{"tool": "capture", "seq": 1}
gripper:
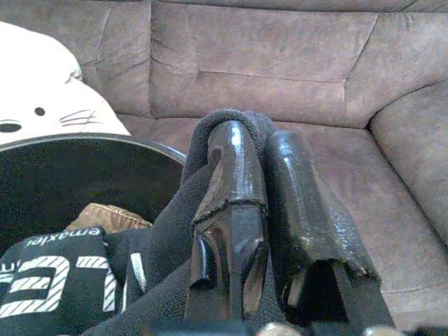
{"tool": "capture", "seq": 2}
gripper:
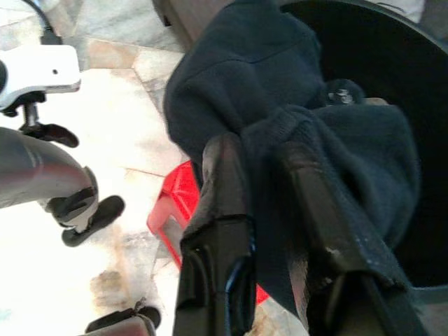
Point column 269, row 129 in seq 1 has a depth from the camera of 0.101m.
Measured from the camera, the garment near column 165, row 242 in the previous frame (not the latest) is 0.124m away.
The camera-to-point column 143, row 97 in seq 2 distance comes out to 0.959m.
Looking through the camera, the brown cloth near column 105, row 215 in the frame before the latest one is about 0.329m away.
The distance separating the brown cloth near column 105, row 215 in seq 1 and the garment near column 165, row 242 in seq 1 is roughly 0.234m.
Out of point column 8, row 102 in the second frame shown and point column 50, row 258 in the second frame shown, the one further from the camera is point column 50, row 258 in the second frame shown.
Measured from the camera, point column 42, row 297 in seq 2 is 0.728m away.
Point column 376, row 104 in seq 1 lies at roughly 0.814m from the camera.
